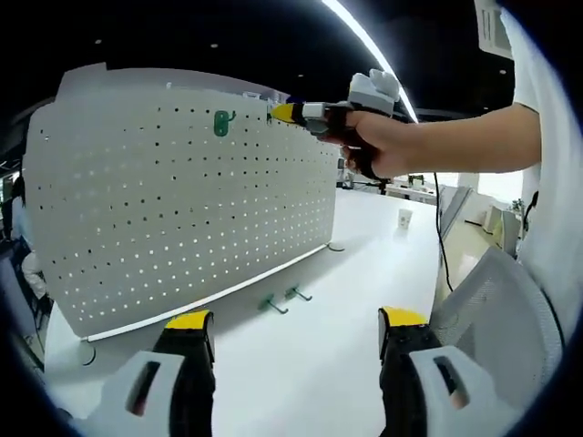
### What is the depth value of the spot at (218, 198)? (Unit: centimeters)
29.9cm

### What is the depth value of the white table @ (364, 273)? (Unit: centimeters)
44.7cm

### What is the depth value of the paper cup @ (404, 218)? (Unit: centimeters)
80.3cm

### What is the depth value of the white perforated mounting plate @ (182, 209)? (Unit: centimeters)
25.6cm

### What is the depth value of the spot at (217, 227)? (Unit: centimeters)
31.1cm

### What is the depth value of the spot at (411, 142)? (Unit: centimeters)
17.4cm

